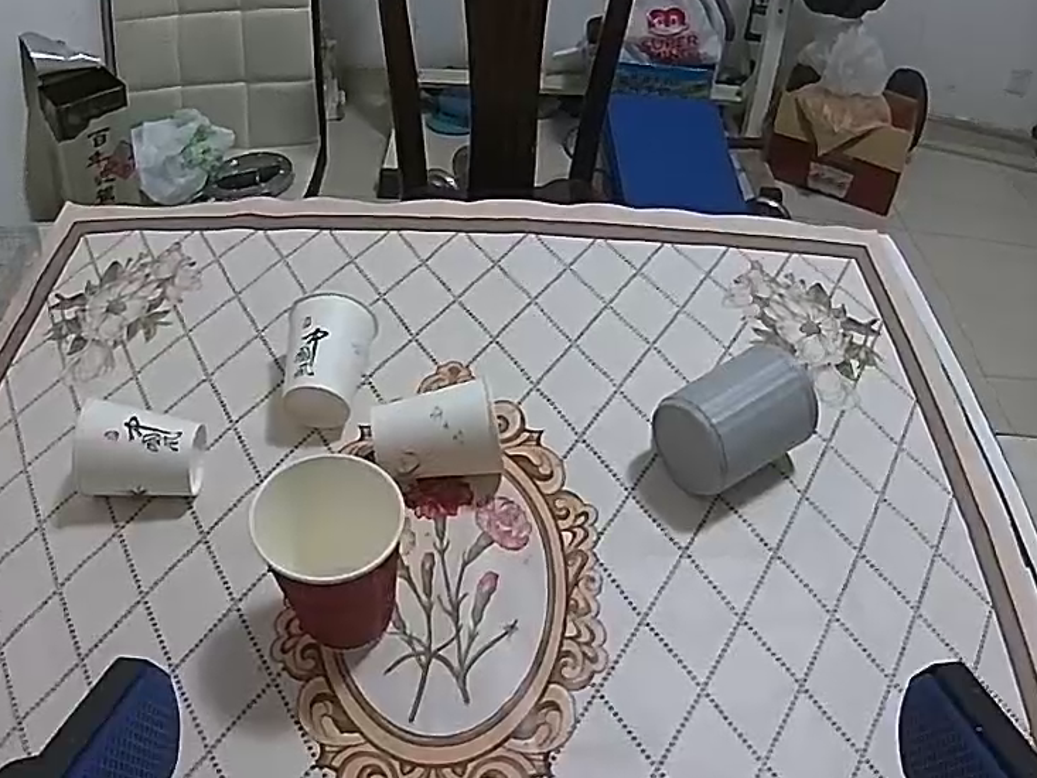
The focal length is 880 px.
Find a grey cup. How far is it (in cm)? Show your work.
Pixel: (736, 423)
Edge pixels: (658, 466), (814, 379)
Span in the image = sqrt((814 - 658)^2 + (466 - 379)^2) = 179 px
Real span: about 13.0 cm
Depth = focal length * real span / span in the image = 880 * 13.0 / 179 = 63.9 cm
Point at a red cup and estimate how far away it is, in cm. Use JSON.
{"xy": [333, 555], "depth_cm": 46.8}
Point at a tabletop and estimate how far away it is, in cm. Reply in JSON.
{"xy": [686, 732], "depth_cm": 50.2}
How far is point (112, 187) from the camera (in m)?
1.203
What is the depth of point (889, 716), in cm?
51.3
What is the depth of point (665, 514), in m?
0.615
